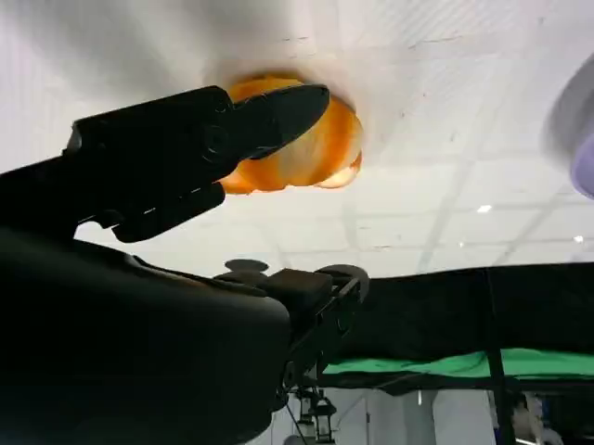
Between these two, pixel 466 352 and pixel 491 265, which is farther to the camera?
pixel 466 352

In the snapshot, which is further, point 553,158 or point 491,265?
point 491,265

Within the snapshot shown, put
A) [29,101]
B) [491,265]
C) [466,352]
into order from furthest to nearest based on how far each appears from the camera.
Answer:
1. [466,352]
2. [491,265]
3. [29,101]

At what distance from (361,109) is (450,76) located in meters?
0.050

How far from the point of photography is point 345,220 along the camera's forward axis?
0.347 meters

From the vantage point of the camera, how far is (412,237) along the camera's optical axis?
38.4cm

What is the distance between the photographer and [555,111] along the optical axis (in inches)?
8.21

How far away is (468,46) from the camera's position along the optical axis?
0.171 meters

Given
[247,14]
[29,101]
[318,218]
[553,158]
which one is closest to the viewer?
[247,14]

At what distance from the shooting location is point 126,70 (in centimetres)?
18.6

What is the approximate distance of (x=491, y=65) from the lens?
18.0 centimetres

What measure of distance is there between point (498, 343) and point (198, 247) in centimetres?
57.3

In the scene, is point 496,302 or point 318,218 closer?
point 318,218

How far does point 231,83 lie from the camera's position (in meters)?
0.195

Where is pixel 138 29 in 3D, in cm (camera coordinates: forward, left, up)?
(16.5, 7.2, 9.0)

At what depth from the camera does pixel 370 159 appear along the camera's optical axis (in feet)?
0.845

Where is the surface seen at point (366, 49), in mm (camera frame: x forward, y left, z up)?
(173, -33, 85)

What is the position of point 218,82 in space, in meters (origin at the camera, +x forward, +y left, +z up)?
(0.194, 0.042, 0.077)

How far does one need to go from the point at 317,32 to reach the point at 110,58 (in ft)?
0.338

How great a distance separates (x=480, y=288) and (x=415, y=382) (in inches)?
11.26

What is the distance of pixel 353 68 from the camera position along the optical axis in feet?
0.602

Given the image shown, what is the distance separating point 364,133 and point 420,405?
1421 millimetres

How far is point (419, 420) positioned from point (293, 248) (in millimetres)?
1256
